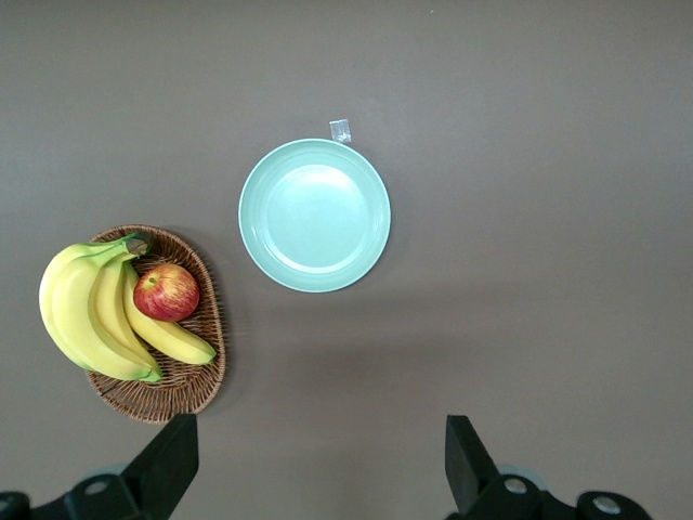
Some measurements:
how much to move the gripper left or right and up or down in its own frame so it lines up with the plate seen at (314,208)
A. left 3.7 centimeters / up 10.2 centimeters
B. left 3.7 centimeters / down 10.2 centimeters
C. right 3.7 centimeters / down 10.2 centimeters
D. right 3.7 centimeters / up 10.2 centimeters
A.
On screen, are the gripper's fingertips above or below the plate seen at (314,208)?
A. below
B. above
A.
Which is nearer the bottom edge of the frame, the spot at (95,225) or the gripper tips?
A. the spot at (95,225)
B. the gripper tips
B.
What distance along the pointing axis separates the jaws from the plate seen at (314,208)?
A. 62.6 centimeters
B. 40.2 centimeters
B.
